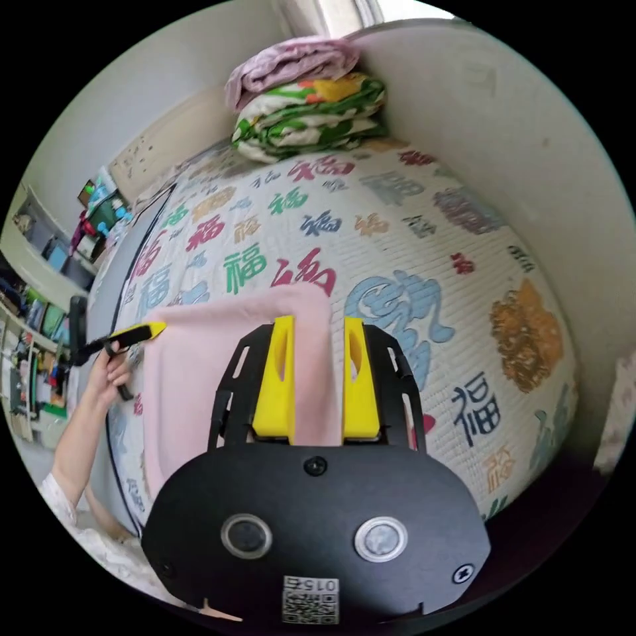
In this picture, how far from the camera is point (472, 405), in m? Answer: 0.203 m
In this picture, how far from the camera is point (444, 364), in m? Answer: 0.236 m
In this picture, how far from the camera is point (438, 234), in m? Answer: 0.336 m
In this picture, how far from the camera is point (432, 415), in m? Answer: 0.212 m
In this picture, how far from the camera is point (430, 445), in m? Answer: 0.197 m
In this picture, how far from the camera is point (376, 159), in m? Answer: 0.518 m
